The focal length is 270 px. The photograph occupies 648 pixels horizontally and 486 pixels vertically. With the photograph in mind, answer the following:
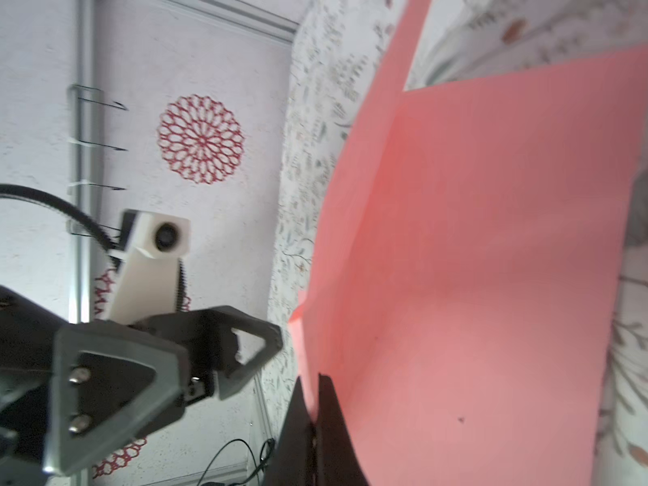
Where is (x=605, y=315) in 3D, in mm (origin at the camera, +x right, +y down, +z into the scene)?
(99, 24, 100)

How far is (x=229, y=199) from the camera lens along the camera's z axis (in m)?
0.609

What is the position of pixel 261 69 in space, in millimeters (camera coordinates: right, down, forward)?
(-138, -359, 585)

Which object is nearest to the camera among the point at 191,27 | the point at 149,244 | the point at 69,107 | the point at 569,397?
the point at 569,397

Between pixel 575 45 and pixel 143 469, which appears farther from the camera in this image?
pixel 143 469

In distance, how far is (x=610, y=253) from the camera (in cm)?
9.9

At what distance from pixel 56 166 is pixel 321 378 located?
0.647 metres

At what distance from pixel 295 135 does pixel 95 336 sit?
0.419 m

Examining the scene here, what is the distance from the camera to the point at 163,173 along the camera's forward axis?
55.0cm

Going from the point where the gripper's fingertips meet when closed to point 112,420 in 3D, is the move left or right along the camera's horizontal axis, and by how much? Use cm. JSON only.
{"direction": "left", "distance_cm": 9.3}

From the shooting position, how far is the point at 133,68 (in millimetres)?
497

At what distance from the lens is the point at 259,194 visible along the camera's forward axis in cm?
63.0

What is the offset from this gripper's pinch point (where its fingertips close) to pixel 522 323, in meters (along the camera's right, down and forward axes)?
(0.089, -0.016, 0.024)

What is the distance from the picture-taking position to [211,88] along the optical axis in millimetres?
556

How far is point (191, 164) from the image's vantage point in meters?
0.567

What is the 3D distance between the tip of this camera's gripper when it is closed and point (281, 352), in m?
0.423

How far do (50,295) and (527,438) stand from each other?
0.732 m

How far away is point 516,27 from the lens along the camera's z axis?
0.133 metres

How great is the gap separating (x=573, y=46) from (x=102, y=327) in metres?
0.246

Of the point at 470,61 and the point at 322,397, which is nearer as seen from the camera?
the point at 322,397

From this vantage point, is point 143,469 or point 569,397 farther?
point 143,469

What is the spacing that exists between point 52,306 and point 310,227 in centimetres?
54.4

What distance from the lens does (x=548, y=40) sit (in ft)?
0.394

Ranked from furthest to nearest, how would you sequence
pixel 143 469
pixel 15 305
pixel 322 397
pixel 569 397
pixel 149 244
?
pixel 143 469 → pixel 149 244 → pixel 15 305 → pixel 569 397 → pixel 322 397

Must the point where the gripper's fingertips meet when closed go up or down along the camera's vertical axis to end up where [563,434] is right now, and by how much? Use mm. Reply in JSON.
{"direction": "down", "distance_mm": 20}

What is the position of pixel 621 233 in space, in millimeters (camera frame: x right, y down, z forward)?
(103, -3, 97)
